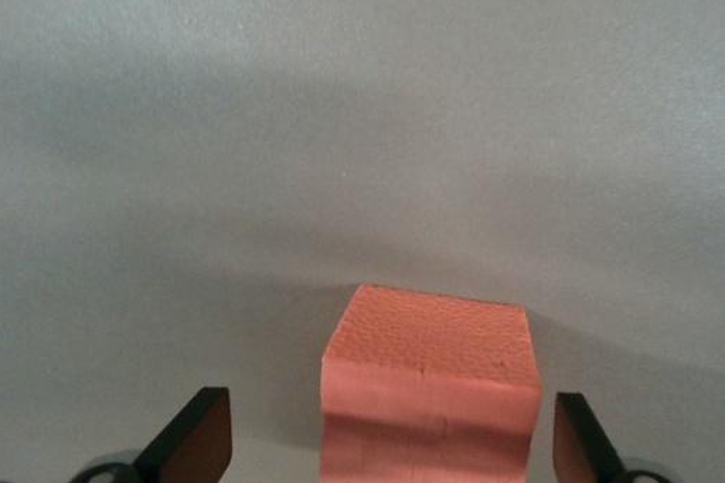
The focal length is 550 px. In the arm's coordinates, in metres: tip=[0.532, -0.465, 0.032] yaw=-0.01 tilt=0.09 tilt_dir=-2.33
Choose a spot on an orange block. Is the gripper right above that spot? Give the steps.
Orange block: at (431, 378)
Going straight down, the gripper lands at: (393, 423)
Gap right in the image ≈ 0.014 m
Gap up in the image ≈ 0.025 m
Image right, in the arm's axes = (cos(yaw), sin(yaw)) = (cos(-0.01), sin(-0.01)) = (1.000, -0.010)
Image up, in the arm's axes = (-sin(yaw), cos(yaw)) = (0.010, 1.000)
Move = gap right × image right + gap up × image up = 0.014 × (1.000, -0.010) + 0.025 × (0.010, 1.000) = (0.014, 0.025) m
Goal = tip + move = (0.532, -0.465) + (0.014, 0.025) = (0.546, -0.440) m
Length of the move = √(0.014² + 0.025²) = 0.029 m
Lined up (within 0.02 m)? 0.029 ≥ 0.02, so no
